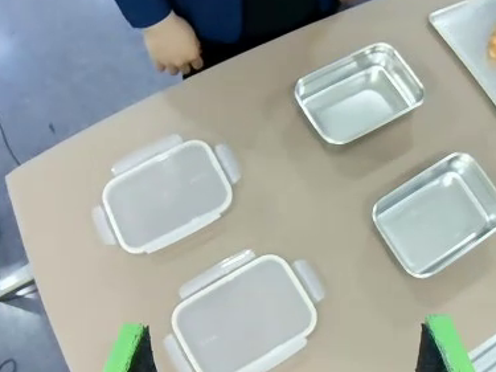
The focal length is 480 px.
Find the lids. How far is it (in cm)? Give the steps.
Position in the image: (244, 318)
Edge pixels: (171, 357), (315, 276)
Size in pixels = √((315 − 171)² + (357 − 276)²) = 165 px
Actual size ≈ 23.8 cm
Distance = focal length × actual size / size in pixels = 480 × 23.8 / 165 = 69.2 cm
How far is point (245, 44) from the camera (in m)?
0.888
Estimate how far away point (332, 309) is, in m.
0.666
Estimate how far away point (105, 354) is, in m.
0.646
